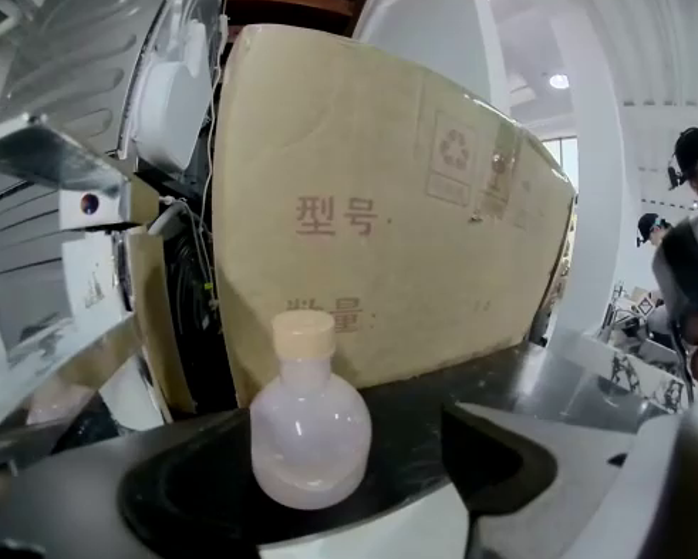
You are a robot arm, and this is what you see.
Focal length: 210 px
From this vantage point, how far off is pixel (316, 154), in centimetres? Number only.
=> 13.3
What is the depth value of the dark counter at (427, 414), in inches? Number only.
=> 6.4
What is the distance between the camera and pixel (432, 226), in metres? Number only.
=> 0.176
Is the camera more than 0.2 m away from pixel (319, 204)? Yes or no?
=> No
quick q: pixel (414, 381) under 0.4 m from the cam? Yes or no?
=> Yes
